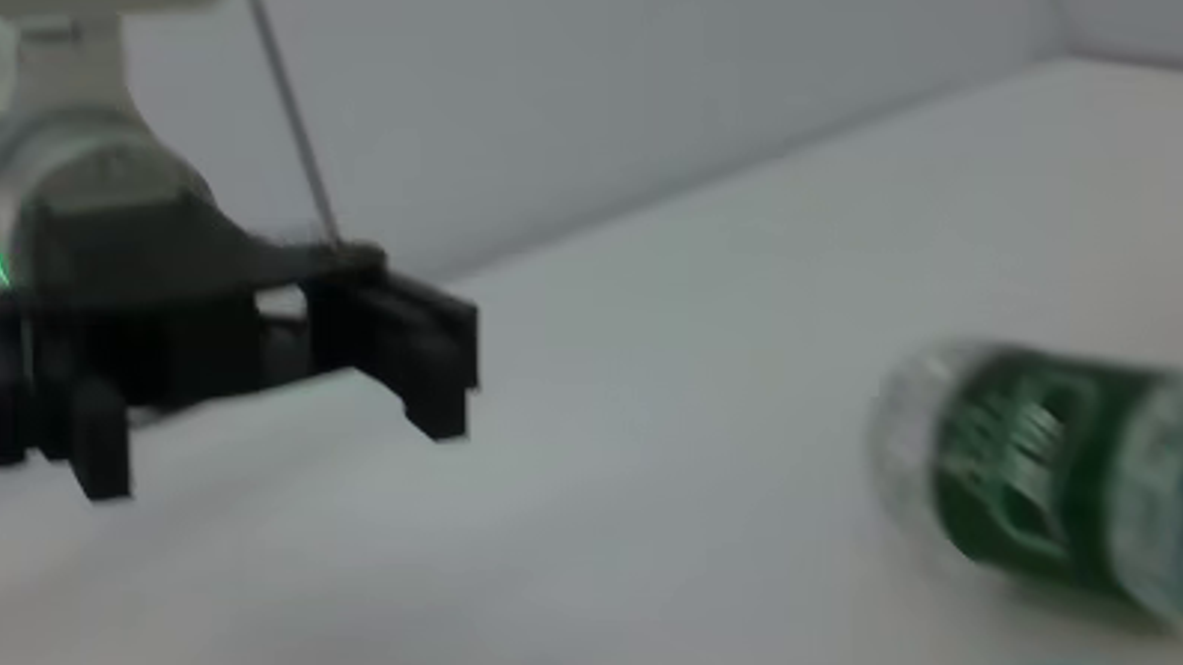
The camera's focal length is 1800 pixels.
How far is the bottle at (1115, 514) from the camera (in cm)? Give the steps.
Physical size ~ 6.5 cm
Edge pixels: (1102, 606), (1138, 364)
Apparent size = sqrt((1138 - 1102)**2 + (606 - 364)**2) = 245 px
Distance = focal length * physical size / apparent size = 1800 * 6.5 / 245 = 47.8 cm
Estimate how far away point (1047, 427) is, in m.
0.46
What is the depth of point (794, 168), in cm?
99.3
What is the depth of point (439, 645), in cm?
58.4
